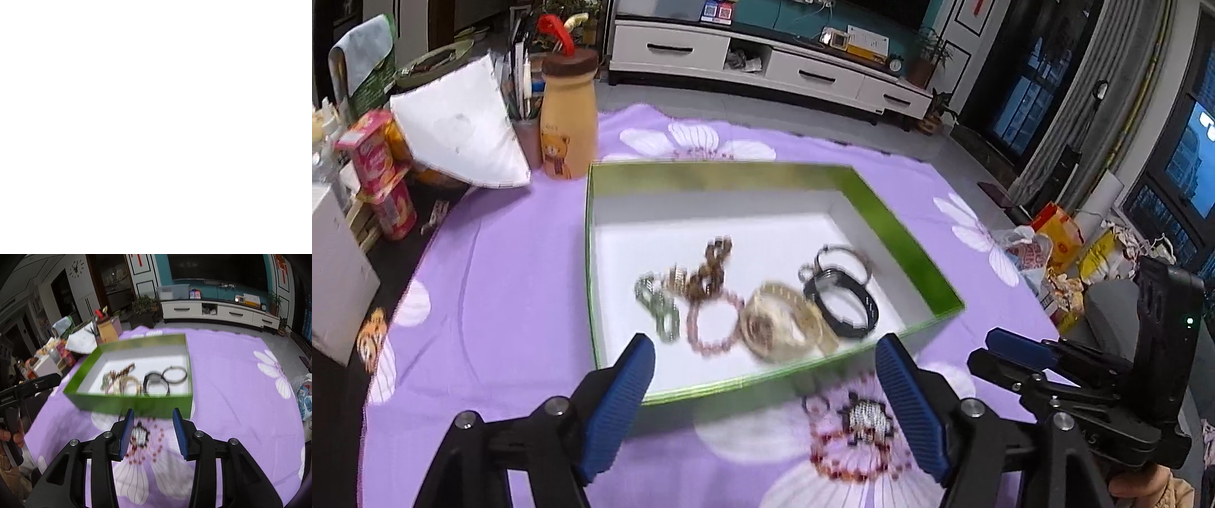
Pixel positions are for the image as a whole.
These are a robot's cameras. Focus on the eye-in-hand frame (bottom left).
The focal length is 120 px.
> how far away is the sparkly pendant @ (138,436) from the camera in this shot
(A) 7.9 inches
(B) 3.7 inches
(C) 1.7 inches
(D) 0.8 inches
A
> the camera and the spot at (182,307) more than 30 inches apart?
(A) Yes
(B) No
A
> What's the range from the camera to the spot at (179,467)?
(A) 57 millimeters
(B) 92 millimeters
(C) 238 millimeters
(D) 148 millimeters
D
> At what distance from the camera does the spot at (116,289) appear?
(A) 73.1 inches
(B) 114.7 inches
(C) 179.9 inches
B
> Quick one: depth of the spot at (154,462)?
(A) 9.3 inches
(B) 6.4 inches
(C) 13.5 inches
B
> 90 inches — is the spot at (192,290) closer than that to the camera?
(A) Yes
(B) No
A
